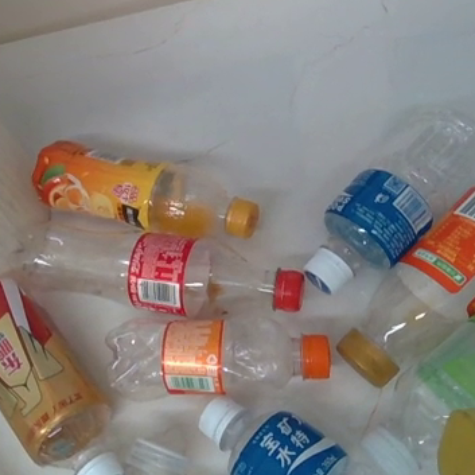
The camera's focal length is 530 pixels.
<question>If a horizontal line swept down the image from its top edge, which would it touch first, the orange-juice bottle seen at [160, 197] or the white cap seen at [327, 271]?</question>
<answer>the orange-juice bottle</answer>
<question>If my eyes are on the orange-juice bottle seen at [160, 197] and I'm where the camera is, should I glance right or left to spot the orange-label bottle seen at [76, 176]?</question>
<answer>left</answer>
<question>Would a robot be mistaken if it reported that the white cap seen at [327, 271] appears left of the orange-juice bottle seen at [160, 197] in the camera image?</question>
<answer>yes</answer>
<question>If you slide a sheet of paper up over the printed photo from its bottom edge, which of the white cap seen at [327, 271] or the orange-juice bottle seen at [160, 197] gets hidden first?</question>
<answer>the white cap</answer>
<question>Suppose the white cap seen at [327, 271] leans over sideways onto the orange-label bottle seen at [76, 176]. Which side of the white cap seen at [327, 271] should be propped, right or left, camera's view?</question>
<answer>left</answer>
